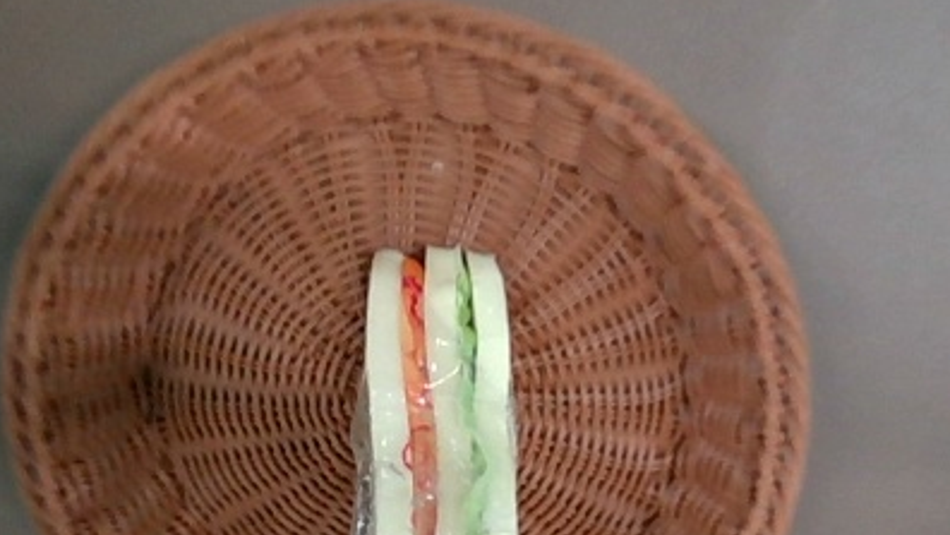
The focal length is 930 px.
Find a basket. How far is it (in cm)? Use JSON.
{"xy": [178, 356], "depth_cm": 37.4}
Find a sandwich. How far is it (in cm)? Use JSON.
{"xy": [437, 464], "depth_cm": 30.1}
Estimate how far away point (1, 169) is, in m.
0.372
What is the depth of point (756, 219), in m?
0.311
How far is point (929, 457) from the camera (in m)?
0.390
